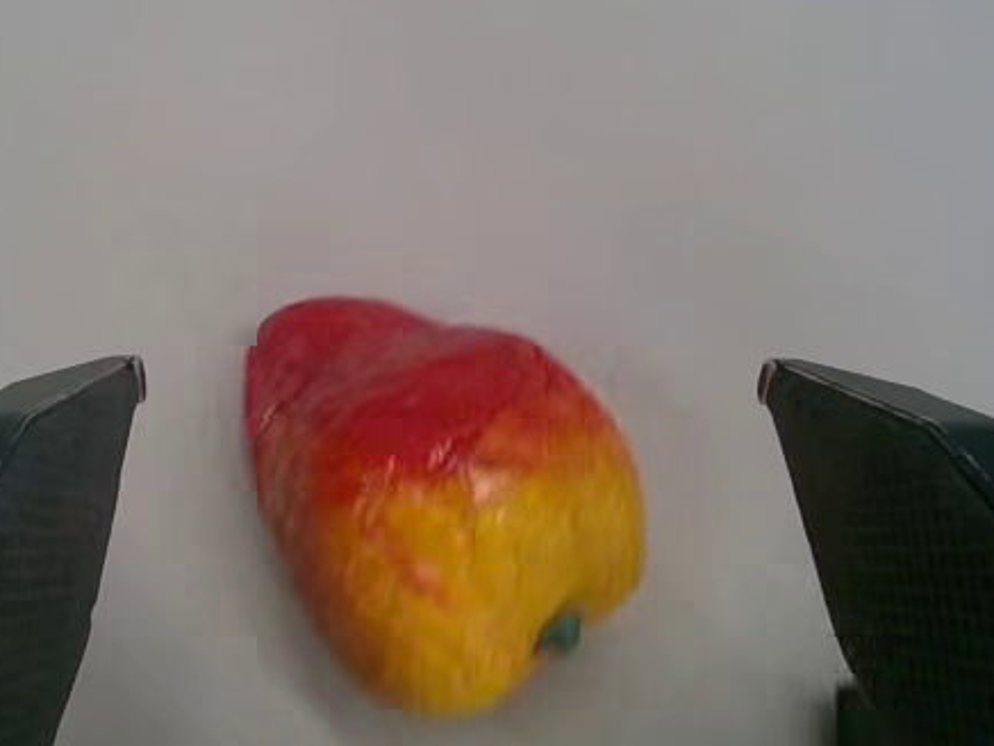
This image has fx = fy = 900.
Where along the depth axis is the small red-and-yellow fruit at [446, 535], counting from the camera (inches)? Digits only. 4.8
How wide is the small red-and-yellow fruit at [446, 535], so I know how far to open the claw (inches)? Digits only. 2.2
